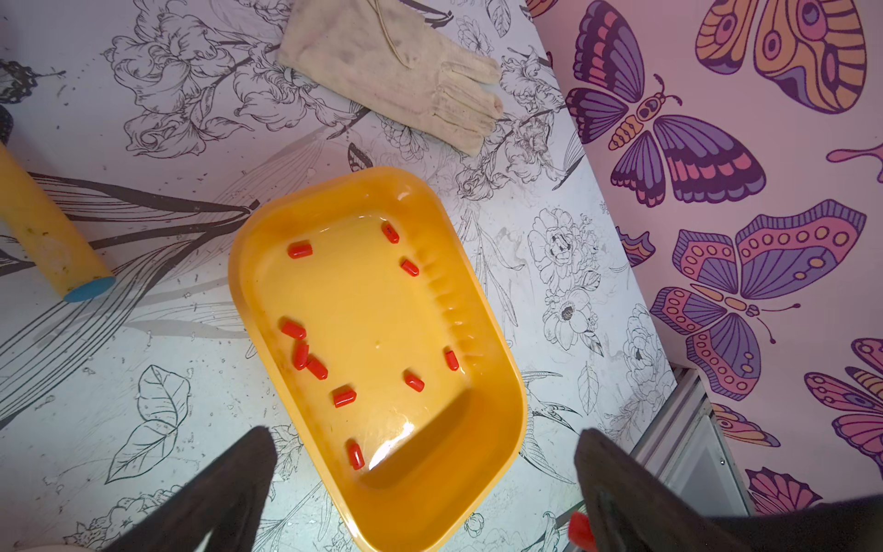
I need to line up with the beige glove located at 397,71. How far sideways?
0.032 m left.
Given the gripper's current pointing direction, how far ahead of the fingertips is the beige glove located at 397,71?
0.330 m.
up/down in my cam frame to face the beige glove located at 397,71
Up.
